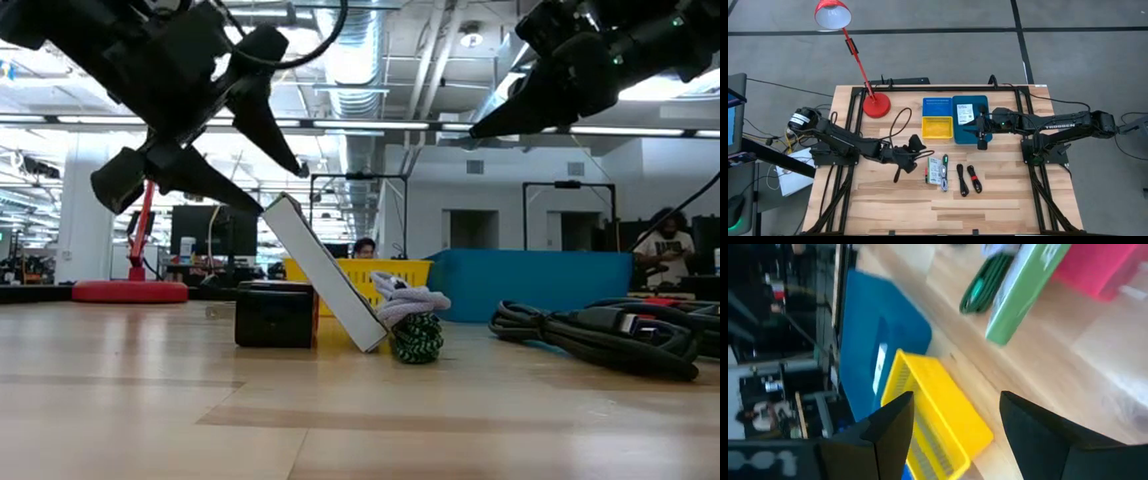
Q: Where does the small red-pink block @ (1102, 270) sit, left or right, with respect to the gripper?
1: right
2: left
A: 1
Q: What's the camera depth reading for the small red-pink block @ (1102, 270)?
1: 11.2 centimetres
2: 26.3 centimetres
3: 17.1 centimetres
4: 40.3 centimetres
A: 1
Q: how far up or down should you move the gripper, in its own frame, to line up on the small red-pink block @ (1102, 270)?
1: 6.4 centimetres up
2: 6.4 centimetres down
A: 1
